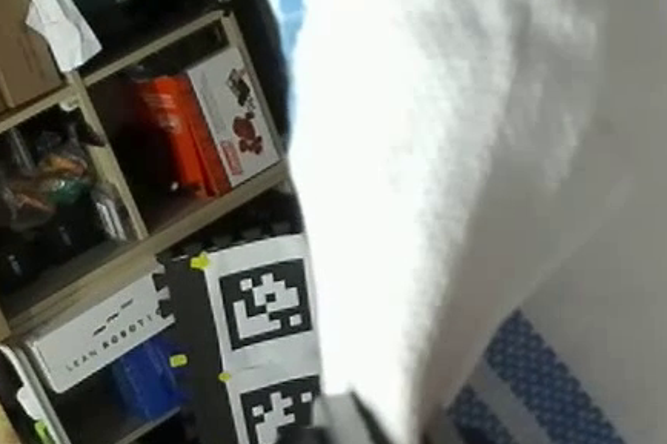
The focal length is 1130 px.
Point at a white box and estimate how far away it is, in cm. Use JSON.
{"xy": [219, 76], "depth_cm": 219.0}
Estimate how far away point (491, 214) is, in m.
0.159
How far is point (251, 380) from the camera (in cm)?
218.8
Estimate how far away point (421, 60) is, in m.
0.161
